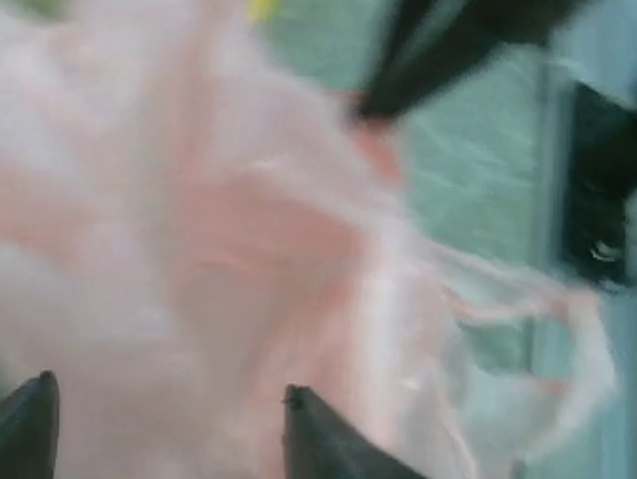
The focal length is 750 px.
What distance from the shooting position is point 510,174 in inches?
25.67

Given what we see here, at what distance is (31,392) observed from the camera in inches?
5.12

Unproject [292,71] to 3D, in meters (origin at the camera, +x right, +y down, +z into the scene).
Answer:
(-0.021, -0.126, 0.582)

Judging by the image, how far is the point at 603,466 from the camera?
55.8 cm

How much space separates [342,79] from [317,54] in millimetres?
27

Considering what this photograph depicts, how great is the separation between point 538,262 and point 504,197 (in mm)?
59

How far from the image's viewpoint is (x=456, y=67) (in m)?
0.27

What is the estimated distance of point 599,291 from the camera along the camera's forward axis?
637 mm

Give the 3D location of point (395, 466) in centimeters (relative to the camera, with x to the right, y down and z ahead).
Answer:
(1.1, 3.1, 10.3)

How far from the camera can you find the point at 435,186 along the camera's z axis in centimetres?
60.3

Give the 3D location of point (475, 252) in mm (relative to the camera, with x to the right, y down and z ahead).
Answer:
(117, 11, 593)

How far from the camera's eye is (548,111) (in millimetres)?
717

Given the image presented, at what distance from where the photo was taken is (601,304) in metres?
0.63

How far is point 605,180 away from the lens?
2.195 ft
